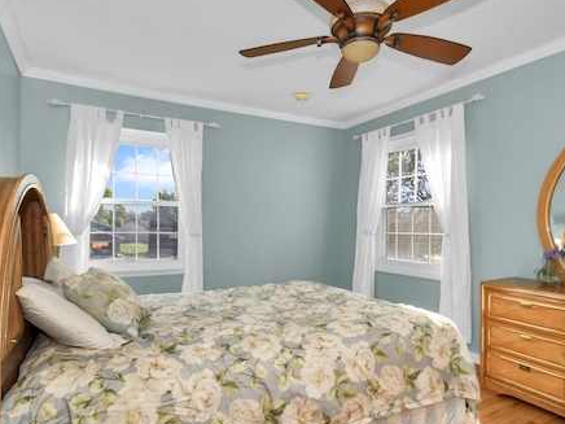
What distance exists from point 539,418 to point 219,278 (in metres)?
3.11

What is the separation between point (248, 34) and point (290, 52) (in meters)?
0.43

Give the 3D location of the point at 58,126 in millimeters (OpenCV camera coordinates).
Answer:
(-2141, -822, 3608)

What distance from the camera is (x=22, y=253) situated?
2065mm

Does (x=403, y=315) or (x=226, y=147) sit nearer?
(x=403, y=315)

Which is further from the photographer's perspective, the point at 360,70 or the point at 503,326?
the point at 360,70

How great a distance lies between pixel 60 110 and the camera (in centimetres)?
362

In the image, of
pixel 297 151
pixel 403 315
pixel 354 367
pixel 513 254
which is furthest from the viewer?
pixel 297 151

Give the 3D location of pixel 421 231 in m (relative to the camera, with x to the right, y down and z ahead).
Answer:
(1.53, 0.21, 4.12)

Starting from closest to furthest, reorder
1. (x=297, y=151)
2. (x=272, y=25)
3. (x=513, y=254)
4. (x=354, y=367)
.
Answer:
(x=354, y=367)
(x=272, y=25)
(x=513, y=254)
(x=297, y=151)

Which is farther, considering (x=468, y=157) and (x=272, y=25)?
(x=468, y=157)

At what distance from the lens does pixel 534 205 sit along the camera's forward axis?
305 centimetres

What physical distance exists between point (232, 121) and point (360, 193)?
1.80 metres

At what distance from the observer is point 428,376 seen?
6.64 ft

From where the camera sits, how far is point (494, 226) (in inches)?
131

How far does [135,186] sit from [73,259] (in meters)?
0.97

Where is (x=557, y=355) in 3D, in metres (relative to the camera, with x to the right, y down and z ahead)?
(1.82, 0.95, 2.48)

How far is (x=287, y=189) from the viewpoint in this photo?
483 centimetres

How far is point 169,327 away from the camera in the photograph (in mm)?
1956

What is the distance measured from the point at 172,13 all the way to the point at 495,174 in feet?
9.64

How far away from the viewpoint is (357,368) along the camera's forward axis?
1.83 metres

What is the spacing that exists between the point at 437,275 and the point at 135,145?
11.3ft

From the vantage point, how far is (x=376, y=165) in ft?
14.7
